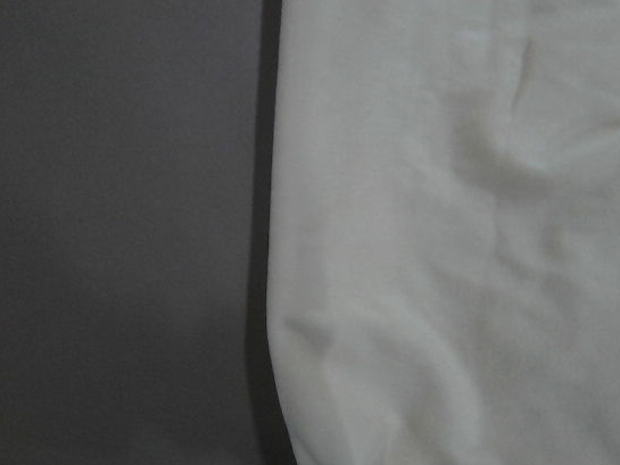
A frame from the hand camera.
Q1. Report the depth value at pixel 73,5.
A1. 142 millimetres

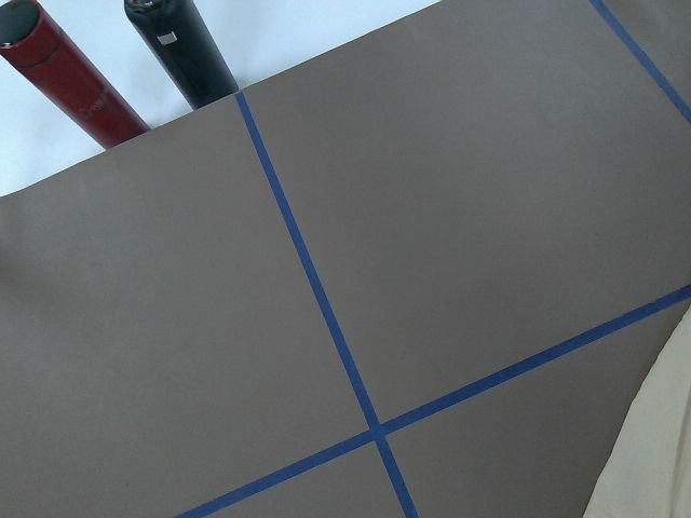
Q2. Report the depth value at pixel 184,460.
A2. 455 millimetres

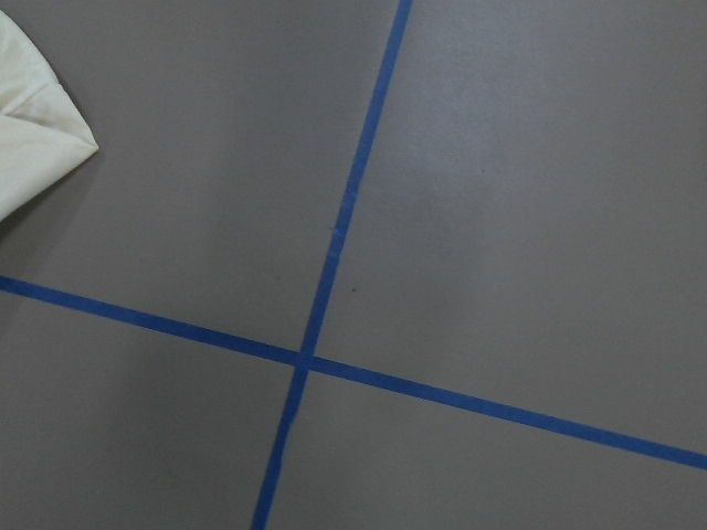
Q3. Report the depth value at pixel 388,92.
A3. 384 millimetres

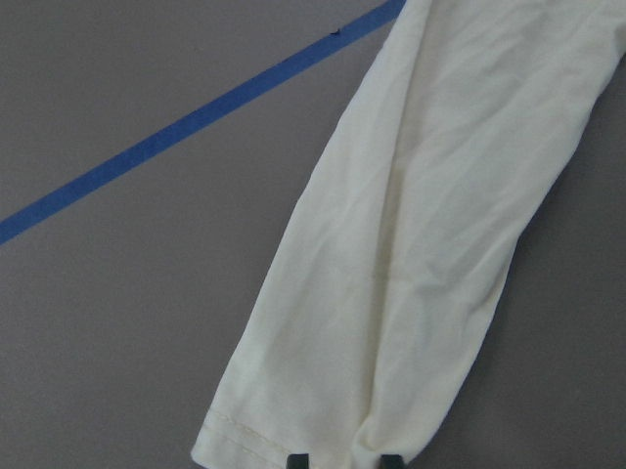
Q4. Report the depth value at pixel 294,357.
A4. 180 millimetres

